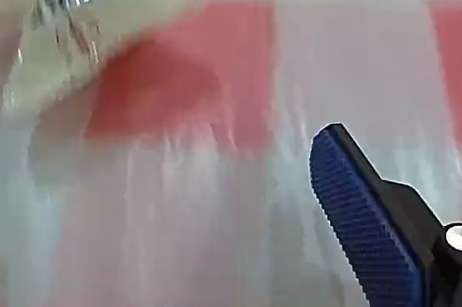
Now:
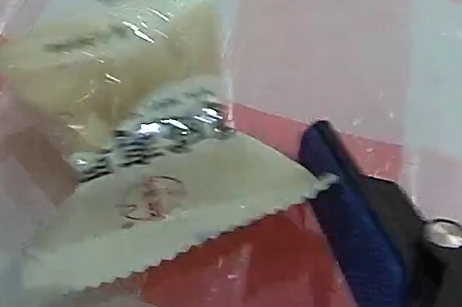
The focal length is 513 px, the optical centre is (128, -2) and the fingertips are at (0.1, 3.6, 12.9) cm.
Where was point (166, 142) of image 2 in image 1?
[82, 1]
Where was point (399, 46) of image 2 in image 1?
out of view
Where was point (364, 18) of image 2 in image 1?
out of view
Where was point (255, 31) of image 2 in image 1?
out of view
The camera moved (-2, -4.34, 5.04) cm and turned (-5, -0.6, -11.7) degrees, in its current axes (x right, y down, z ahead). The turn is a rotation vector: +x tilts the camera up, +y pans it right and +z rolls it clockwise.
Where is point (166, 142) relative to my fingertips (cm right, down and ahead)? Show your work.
Match in image 1: (82, 1)
Lens distortion: small
With the camera's turn undone = (82, 1) rotated by (5, 0.6, 11.7) degrees = (92, -52)
Disparity in y = -52 - 142 = -194 px
Pixels from centre = -52 - (-2) = -50 px
Depth = (focal length * move down - pixels from centre * move ahead) / disparity = (513 * (-4.34) - (-50) * 5.04) / (-194) = (-2226.42 - (-252)) / (-194) = -1974.42 / (-194) = 10.2 cm
Right of the camera = (x - centre x) * depth / focal length = (166 - 128) * 10.2 / 513 = 0.8 cm
Down from the camera = (y - centre y) * depth / focal length = (142 - (-2)) * 10.2 / 513 = 2.9 cm
From the fingertips = (right, down, depth) - fingertips = (0.8, 2.9, 10.2) - (0.1, 3.6, 12.9) = (0.7, -0.7, -2.7) cm
If I closed now, would that point be between the fingertips? maybe
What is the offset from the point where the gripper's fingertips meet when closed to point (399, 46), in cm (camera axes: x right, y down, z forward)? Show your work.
Match in image 1: out of view, so can't triangulate
Depth ≈ 13.8 cm
Right of the camera ≈ 8.1 cm
Down from the camera ≈ 1.4 cm
From the fingertips = (right, down, depth) - fingertips = (8.1, 1.4, 13.8) - (0.1, 3.6, 12.9) = (8.0, -2.2, 0.9) cm
If I closed now, would that point be between the fingertips? no
